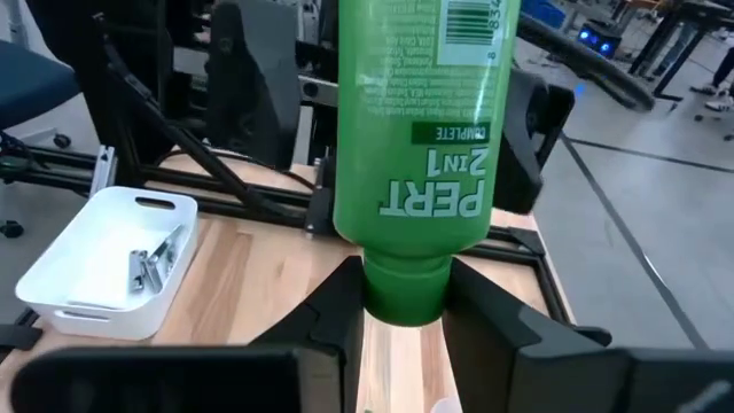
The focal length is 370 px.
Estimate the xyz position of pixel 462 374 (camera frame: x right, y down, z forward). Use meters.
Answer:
(0.021, 0.037, 0.083)

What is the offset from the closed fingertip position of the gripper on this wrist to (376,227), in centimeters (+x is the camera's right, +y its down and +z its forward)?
(-0.9, -1.4, -2.8)

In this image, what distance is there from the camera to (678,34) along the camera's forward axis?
424.5 centimetres

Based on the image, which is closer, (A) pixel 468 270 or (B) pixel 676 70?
(A) pixel 468 270

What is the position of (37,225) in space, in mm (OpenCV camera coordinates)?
(-1343, 66, 1499)

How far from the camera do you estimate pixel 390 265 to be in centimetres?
8.5

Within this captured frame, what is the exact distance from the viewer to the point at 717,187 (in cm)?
309.1

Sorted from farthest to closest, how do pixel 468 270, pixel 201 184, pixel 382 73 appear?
pixel 201 184 → pixel 468 270 → pixel 382 73

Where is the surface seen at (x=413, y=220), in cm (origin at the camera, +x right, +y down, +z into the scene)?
(1.0, 0.2, 7.9)

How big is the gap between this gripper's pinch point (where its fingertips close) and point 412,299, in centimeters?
2.2

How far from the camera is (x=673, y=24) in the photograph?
4096mm

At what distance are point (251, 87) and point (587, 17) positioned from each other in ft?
20.679

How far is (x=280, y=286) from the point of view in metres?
0.564

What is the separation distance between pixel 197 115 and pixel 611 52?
5680 mm

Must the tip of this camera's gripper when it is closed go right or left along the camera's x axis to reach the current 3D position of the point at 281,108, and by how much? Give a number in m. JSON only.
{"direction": "left", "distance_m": 0.035}

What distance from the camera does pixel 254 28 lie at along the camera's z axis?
0.129m

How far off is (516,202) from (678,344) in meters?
2.289

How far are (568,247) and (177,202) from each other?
216.9 centimetres

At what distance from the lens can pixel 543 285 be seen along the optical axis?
26.03 inches

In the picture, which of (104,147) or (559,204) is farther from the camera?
(559,204)

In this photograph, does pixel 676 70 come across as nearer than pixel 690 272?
No

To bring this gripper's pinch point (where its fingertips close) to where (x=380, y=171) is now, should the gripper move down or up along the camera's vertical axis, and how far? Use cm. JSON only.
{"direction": "up", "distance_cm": 2.6}

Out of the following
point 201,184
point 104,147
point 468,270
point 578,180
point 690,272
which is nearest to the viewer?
point 468,270

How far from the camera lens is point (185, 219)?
1.825 ft

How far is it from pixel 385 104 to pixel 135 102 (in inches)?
22.02

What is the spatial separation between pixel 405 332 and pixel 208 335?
0.273 meters

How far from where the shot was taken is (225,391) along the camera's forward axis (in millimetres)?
35
